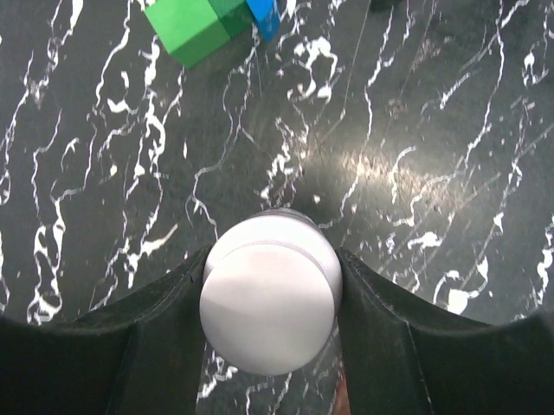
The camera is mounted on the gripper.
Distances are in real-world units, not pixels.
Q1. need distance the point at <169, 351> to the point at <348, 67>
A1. 212 millimetres

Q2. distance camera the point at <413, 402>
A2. 67 millimetres

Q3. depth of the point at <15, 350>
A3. 40 millimetres

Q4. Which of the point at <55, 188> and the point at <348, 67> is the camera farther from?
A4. The point at <55, 188>

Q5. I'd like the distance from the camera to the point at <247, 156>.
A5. 245 millimetres

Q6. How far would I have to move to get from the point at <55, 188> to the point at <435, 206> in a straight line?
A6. 286 millimetres

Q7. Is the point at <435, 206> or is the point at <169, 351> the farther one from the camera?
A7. The point at <435, 206>

